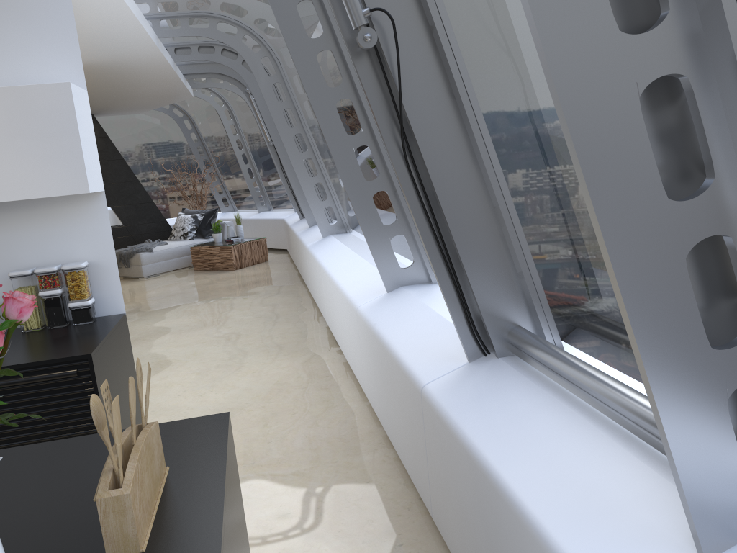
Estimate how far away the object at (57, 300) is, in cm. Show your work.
Edges: (12, 287), (88, 275)
Actual span ~ 39.7 cm
Span in the image = sqrt((88 - 12)**2 + (287 - 275)**2) = 77 px
Focal length ~ 640 px
Distance = focal length * actual span / span in the image = 640 * 39.7 / 77 = 330.0 cm
